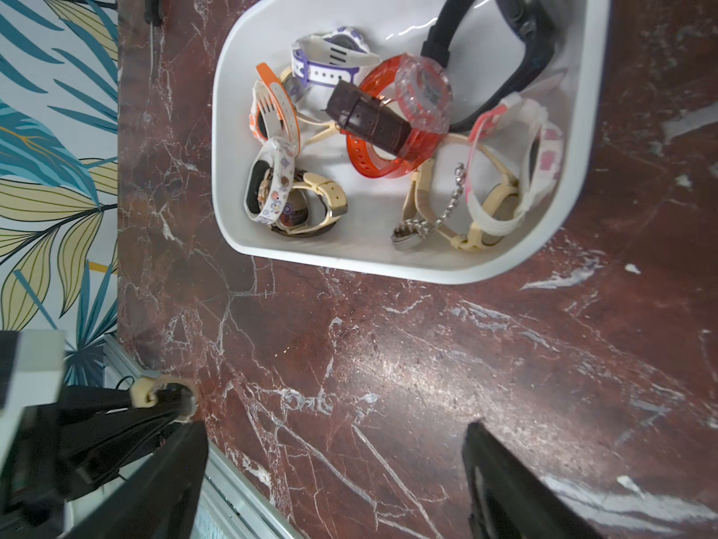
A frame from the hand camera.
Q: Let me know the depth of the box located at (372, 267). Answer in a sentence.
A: The picture puts the box located at (372, 267) at a depth of 16.3 centimetres.
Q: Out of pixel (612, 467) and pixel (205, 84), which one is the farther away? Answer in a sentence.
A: For pixel (612, 467) versus pixel (205, 84), the deeper object is pixel (205, 84).
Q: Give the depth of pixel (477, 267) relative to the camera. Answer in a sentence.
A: In camera coordinates, pixel (477, 267) has a depth of 13.6 centimetres.
